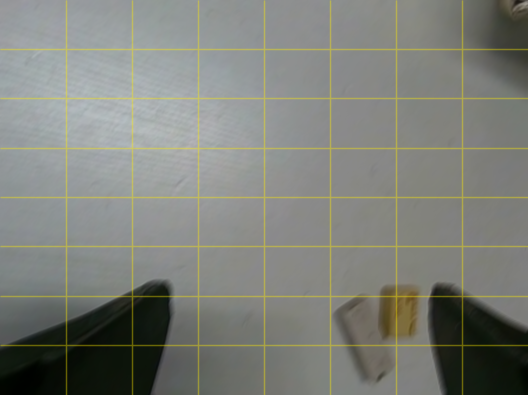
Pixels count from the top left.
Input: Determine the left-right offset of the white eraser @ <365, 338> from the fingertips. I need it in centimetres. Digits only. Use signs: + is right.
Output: 3.7
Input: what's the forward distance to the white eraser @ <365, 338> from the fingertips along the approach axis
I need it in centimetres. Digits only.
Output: 5.7
